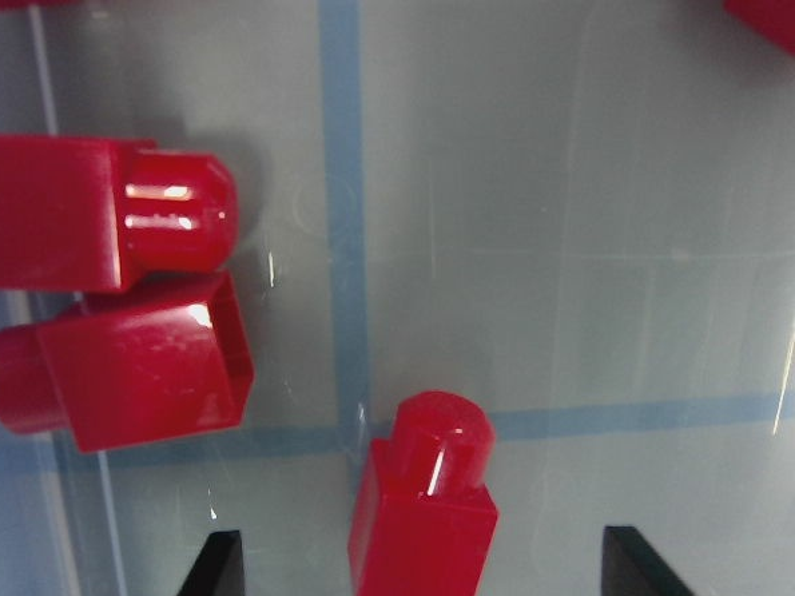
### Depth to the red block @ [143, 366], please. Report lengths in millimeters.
The red block @ [143, 366] appears at a camera distance of 132 millimetres.

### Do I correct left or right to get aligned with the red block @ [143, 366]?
Compared with the jaws, the red block @ [143, 366] is off to the left.

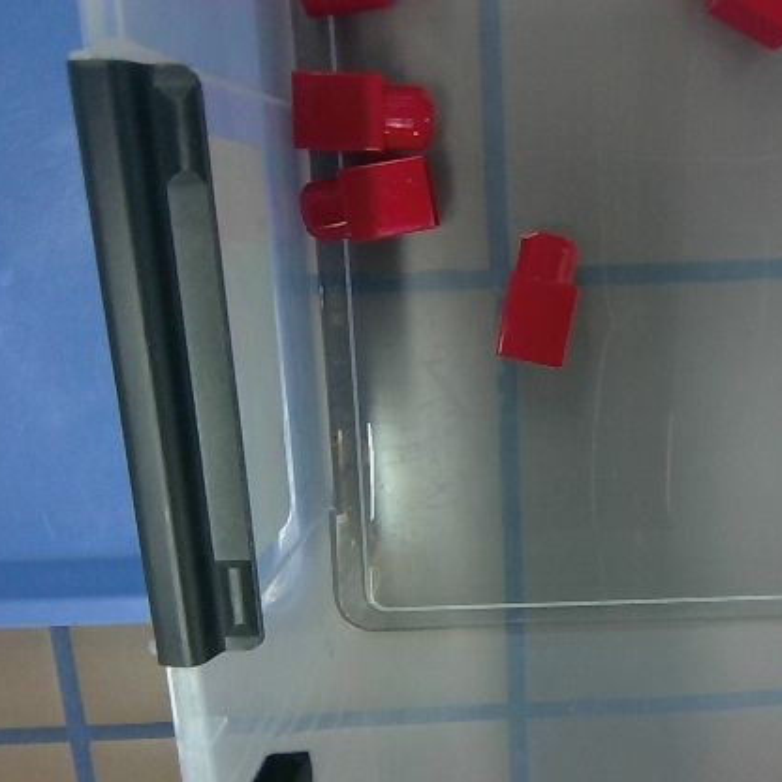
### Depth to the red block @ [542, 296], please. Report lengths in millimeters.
The red block @ [542, 296] appears at a camera distance of 381 millimetres.

